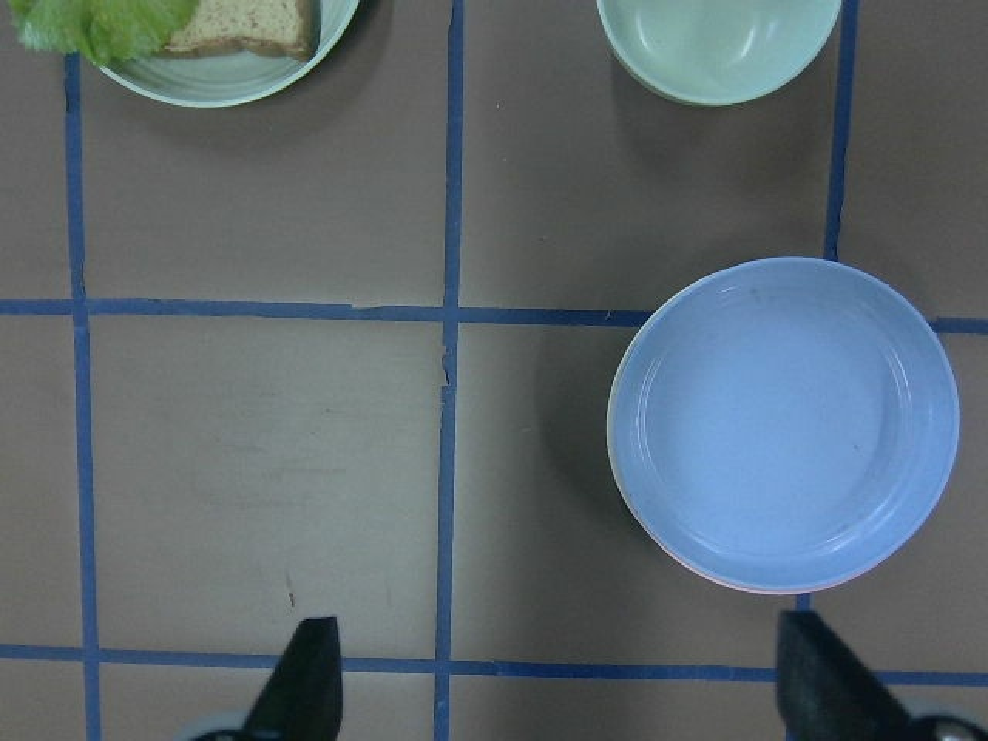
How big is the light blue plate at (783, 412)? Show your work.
Physical span ≈ 20.7 cm
Edges: (661, 546), (906, 301)
Apparent span = √((906 - 661)² + (546 - 301)²) = 346 px
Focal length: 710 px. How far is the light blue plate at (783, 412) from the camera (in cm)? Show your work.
Depth = focal length × physical span / apparent span = 710 × 20.7 / 346 = 42.5 cm
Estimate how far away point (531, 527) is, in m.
0.481
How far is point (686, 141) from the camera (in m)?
0.453
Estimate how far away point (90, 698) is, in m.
0.498
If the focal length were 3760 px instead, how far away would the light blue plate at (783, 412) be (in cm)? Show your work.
Depth = focal length × physical span / apparent span = 3760 × 20.7 / 346 = 224.9 cm
